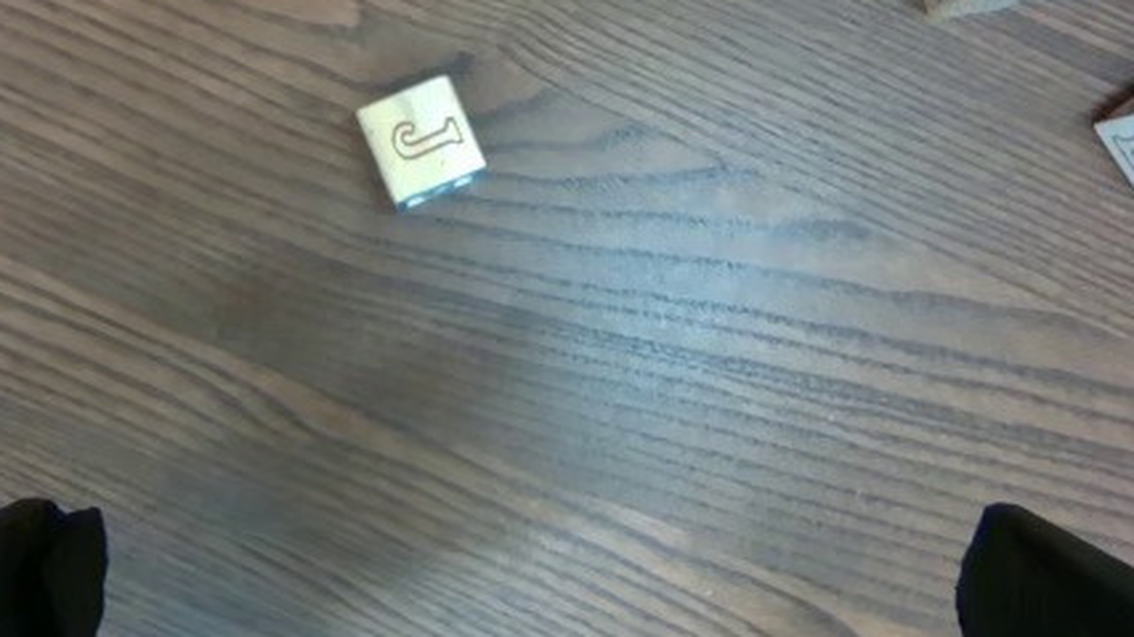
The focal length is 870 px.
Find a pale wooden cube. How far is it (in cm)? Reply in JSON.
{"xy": [418, 128], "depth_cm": 25.6}
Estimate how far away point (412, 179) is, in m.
0.255
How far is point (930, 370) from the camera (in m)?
0.292
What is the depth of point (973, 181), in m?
0.296
